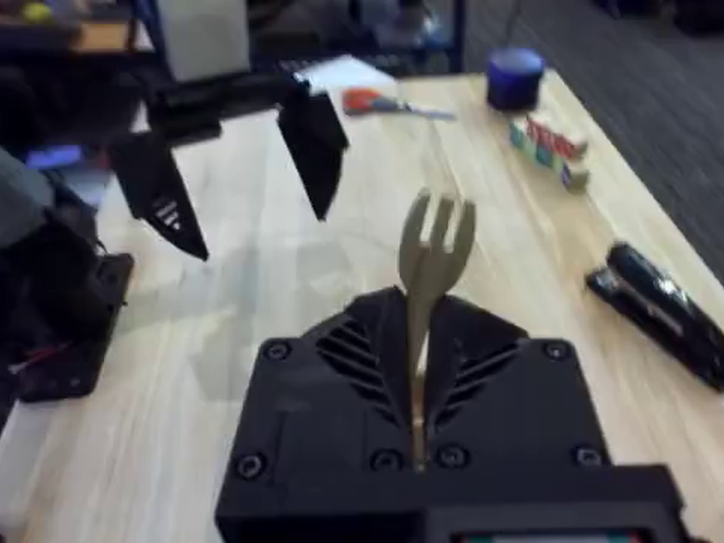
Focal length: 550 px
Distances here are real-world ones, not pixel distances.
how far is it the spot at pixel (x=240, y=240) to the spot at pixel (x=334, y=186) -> 290 millimetres
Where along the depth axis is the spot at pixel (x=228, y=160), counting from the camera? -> 862 millimetres
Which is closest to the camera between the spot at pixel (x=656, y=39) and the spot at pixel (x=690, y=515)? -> The spot at pixel (x=690, y=515)
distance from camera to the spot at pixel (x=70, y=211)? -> 549 millimetres
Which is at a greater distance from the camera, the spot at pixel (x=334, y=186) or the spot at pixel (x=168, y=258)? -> The spot at pixel (x=168, y=258)
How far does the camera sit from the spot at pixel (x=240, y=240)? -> 724 millimetres
